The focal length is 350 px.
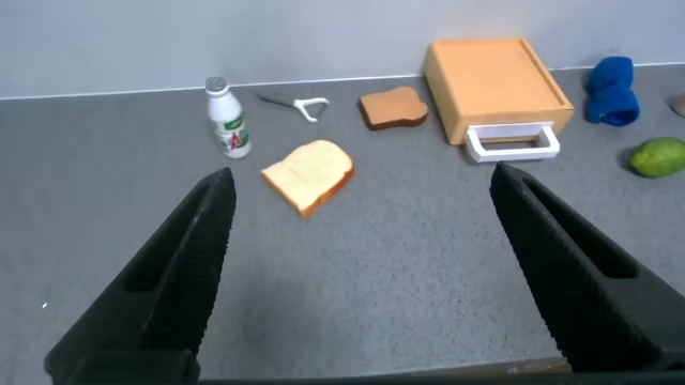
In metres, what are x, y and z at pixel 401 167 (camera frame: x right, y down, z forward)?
(0.114, -0.041, 0.598)

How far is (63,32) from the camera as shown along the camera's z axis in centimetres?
60.9

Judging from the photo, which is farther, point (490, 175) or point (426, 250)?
point (490, 175)

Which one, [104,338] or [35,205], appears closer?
[104,338]

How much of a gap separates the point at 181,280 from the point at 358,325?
405mm

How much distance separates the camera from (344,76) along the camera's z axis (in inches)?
28.84

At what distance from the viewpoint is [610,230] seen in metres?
0.528

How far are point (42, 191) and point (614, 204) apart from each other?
942 mm

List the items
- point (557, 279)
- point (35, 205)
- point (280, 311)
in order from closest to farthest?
point (557, 279), point (280, 311), point (35, 205)

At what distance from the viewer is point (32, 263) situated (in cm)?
49.7

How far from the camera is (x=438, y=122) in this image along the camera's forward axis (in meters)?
0.661

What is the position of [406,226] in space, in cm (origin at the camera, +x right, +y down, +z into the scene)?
(10.8, 5.4, 53.3)

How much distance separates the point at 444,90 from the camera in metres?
0.627

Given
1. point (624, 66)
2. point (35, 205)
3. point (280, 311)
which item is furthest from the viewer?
point (624, 66)

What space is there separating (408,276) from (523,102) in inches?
14.18

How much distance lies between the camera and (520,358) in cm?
42.6

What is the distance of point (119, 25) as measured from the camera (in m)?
0.607

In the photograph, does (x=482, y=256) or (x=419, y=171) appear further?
(x=419, y=171)

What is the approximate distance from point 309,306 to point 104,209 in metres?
0.370

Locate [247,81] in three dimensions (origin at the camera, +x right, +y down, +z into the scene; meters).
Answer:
(-0.184, -0.229, 0.722)

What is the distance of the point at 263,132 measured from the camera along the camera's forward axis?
0.648 meters

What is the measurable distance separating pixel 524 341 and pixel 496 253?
0.398 ft

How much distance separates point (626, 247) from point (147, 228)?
2.384 ft
